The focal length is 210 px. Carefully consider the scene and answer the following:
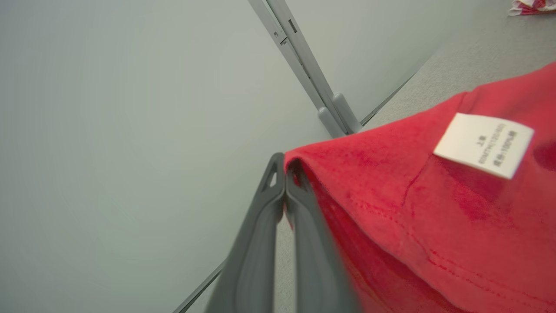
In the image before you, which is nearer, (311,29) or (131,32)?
(131,32)

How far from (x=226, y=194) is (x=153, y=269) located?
0.314 m

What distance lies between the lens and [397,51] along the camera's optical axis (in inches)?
27.09

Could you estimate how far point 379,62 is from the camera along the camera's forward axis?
678mm

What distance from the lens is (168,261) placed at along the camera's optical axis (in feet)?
2.069

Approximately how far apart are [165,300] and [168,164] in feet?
1.589

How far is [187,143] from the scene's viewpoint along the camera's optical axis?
0.534 m

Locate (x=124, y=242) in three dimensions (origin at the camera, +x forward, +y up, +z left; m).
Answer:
(0.554, -0.246, 0.411)

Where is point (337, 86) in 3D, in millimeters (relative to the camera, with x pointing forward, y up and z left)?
(653, 197, -184)

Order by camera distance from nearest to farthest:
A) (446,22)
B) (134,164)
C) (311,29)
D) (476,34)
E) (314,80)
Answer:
(476,34), (134,164), (311,29), (314,80), (446,22)

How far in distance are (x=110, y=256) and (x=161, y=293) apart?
21.7cm

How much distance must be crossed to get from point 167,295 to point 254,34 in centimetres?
82.5

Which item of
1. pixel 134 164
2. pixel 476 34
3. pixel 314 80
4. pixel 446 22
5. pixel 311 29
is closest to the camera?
pixel 476 34

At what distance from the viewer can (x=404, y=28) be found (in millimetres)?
666

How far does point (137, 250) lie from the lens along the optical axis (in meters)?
0.577

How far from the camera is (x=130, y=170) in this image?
501 millimetres

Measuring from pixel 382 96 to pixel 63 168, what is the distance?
2.983 ft

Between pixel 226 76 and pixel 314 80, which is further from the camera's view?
pixel 314 80

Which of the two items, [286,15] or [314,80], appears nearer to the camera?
[286,15]

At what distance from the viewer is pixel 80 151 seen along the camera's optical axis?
1.460 ft

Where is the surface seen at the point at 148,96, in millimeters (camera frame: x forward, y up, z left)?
(464, 120, 285)

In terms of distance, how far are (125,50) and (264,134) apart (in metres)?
0.368

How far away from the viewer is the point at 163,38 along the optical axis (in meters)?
0.438
